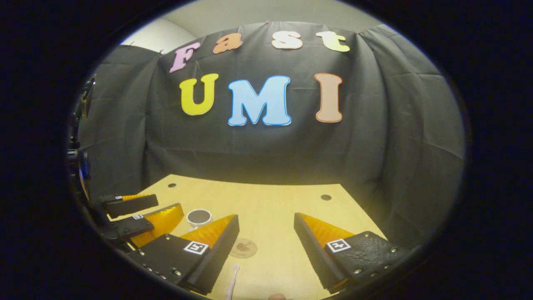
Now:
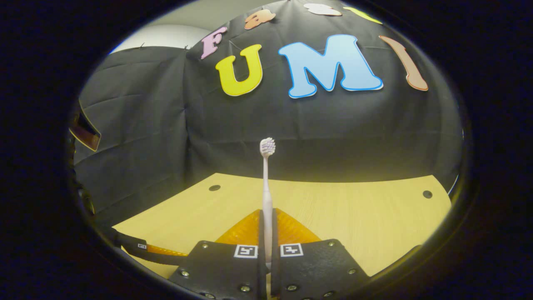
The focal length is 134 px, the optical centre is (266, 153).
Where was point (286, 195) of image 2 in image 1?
[221, 189]
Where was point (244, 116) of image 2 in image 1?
[195, 132]
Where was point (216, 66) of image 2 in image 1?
[180, 85]
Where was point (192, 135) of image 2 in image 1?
[150, 140]
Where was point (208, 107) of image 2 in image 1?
[168, 119]
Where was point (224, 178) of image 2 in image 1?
[178, 178]
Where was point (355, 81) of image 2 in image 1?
[272, 119]
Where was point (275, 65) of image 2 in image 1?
[224, 96]
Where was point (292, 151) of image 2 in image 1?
[225, 160]
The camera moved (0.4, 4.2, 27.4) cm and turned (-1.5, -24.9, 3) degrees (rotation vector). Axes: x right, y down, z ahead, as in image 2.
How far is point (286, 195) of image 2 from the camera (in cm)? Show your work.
Same point in image 1: (221, 189)
Lens distortion: too large to triangulate
Estimated depth ≈ 45.0 cm
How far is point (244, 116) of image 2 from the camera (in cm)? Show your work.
Same point in image 1: (195, 132)
Lens distortion: too large to triangulate
Estimated depth ≈ 61.9 cm
